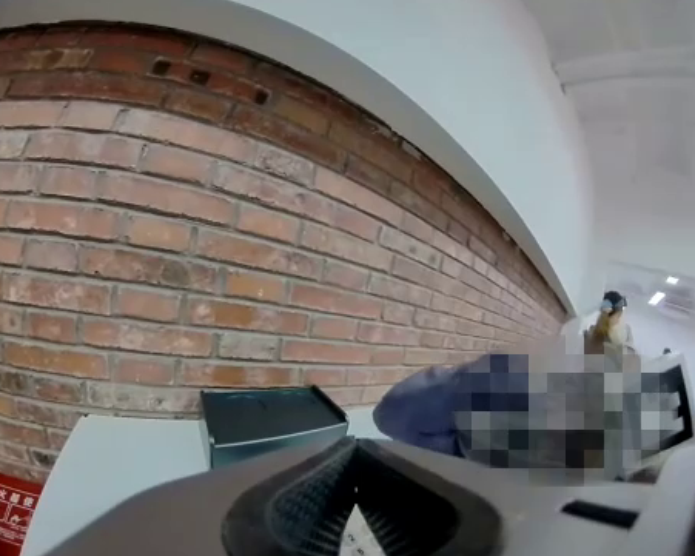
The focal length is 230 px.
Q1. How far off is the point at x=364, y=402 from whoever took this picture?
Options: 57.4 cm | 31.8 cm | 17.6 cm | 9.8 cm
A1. 57.4 cm

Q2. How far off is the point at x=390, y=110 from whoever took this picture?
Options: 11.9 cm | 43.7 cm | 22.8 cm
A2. 43.7 cm

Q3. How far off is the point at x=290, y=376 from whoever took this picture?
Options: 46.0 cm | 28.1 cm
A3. 46.0 cm

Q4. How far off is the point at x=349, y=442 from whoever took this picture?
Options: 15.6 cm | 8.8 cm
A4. 8.8 cm

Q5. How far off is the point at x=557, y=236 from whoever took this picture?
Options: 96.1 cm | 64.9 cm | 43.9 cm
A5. 96.1 cm

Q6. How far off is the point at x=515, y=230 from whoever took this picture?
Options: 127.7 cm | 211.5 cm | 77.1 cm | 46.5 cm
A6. 77.1 cm

